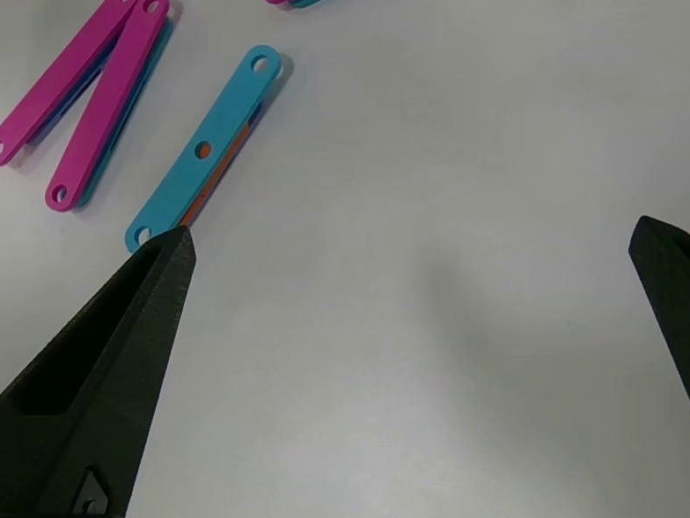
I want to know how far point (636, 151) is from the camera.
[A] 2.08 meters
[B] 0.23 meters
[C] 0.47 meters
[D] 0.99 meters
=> [B]
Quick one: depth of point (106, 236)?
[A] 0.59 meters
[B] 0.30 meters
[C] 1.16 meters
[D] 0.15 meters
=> [B]
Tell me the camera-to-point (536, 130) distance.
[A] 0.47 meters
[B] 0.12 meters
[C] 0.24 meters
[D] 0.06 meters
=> [C]
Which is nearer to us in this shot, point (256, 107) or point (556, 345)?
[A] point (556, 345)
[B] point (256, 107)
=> [A]
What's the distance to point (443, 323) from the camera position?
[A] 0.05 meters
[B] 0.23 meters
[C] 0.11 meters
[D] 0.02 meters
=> [B]
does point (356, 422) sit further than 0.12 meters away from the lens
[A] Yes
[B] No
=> [A]
